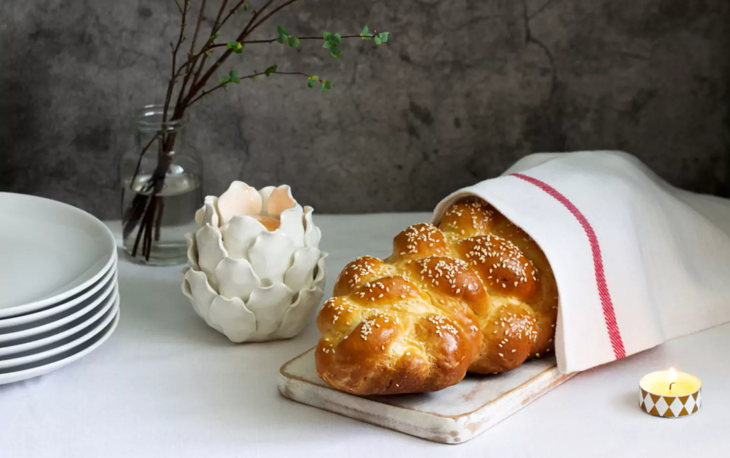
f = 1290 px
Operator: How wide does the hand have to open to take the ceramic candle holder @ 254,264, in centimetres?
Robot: About 10.0 cm.
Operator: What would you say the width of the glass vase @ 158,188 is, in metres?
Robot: Best guess: 0.068 m.
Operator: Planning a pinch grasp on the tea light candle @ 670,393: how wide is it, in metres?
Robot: About 0.039 m across.
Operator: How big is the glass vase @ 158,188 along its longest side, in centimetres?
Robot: It comes to about 13.4 cm.
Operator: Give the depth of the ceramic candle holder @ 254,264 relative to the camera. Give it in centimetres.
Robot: Approximately 91.3 cm.
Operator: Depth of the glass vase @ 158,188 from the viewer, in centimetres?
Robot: Its depth is about 107.8 cm.
